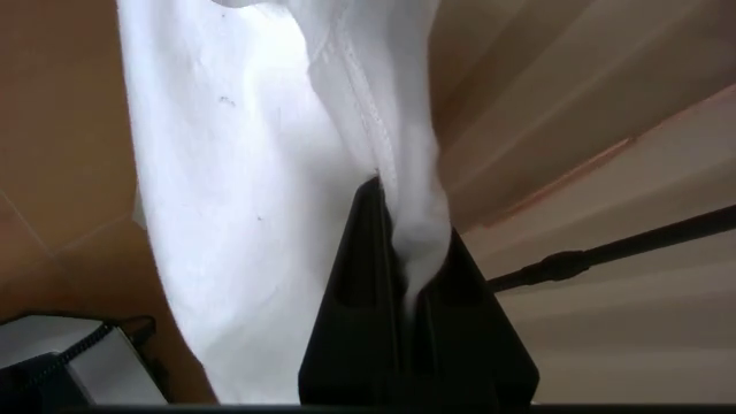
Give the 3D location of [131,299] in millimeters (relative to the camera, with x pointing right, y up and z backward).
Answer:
(-600, -235, -940)

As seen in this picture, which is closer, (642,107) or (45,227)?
(642,107)

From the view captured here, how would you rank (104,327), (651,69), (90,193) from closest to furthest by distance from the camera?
(651,69) < (104,327) < (90,193)

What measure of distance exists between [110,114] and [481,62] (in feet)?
3.36

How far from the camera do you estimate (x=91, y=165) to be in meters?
1.00

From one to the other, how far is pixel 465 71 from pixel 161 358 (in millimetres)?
973

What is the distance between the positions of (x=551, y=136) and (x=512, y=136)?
0.07m

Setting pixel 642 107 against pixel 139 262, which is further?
pixel 139 262

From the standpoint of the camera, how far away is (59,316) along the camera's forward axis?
0.69 metres

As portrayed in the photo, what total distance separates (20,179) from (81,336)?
0.51m

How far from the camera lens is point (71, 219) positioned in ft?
3.09

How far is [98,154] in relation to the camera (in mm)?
1013

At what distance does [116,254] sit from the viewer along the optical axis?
3.144 ft

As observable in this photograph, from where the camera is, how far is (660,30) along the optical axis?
18.04 inches

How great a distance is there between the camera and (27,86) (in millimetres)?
990

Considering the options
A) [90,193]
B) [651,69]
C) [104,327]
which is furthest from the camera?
[90,193]

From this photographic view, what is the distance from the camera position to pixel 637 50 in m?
0.49

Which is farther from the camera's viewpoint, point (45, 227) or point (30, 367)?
point (45, 227)

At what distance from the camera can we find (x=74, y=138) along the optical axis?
3.288 feet

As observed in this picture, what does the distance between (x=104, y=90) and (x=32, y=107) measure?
17.3 cm

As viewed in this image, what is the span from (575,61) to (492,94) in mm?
156

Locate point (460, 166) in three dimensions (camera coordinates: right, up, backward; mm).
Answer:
(217, 96, -860)

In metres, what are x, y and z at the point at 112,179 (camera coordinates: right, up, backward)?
(-0.698, 0.075, -1.008)
